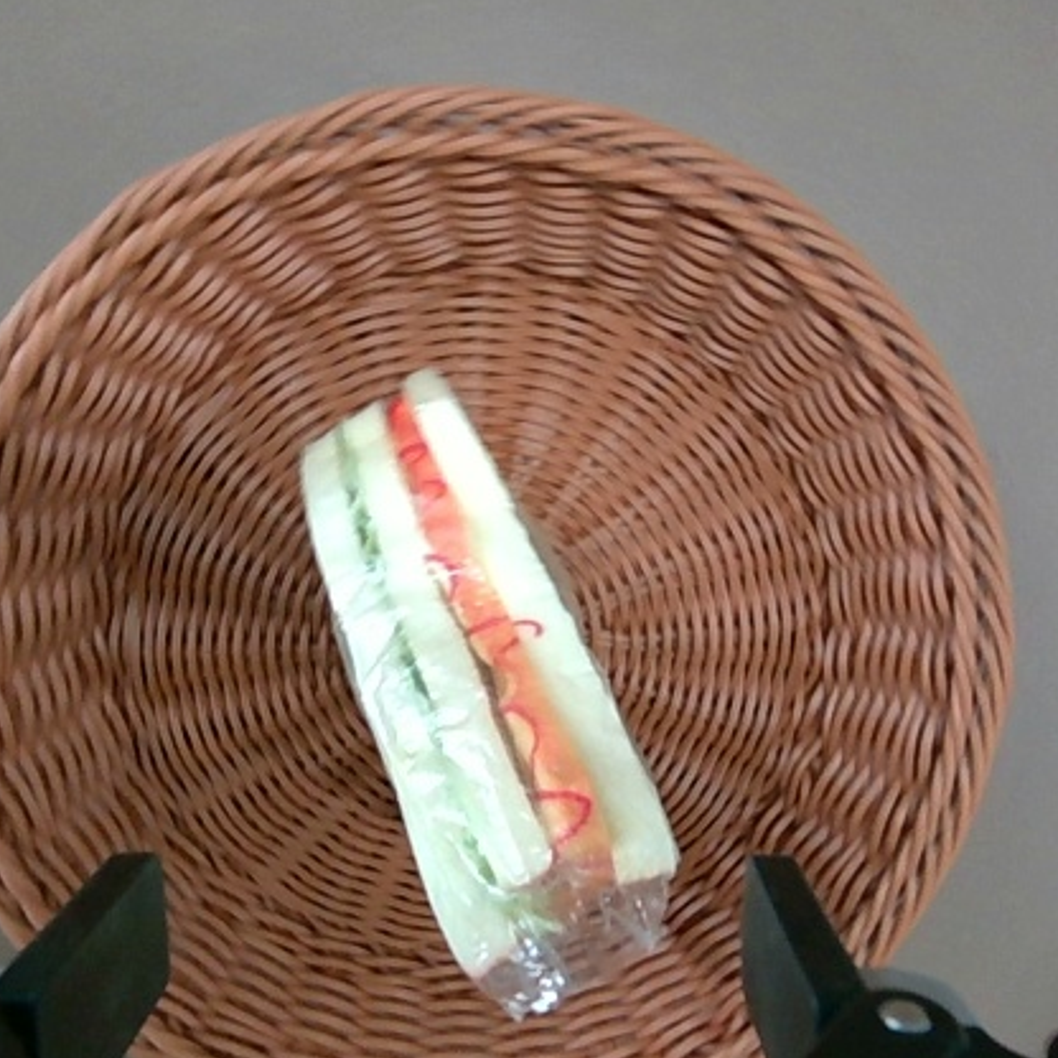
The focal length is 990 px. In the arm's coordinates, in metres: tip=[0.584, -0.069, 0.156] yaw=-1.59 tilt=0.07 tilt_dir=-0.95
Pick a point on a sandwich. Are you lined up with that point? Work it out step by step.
Sandwich: at (481, 700)
Going straight down, the gripper lands at: (464, 784)
Offset right in the picture ~ 0.004 m
Offset up in the picture ~ 0.014 m
Picture right, in the arm's axes = (cos(yaw), sin(yaw)) = (cos(-1.59), sin(-1.59)) = (-0.019, -1.000)
Picture up, in the arm's axes = (-sin(yaw), cos(yaw)) = (1.000, -0.019)
Move = offset right * picture right + offset up * picture up = 0.004 * (-0.019, -1.000) + 0.014 * (1.000, -0.019) = (0.014, -0.004) m
New position = tip + move = (0.584, -0.069) + (0.014, -0.004) = (0.598, -0.073) m
Distance to move = sqrt(0.014**2 + (-0.004)**2) = 0.015 m
Lined up (within 0.02 m)? 0.015 < 0.02, so yes
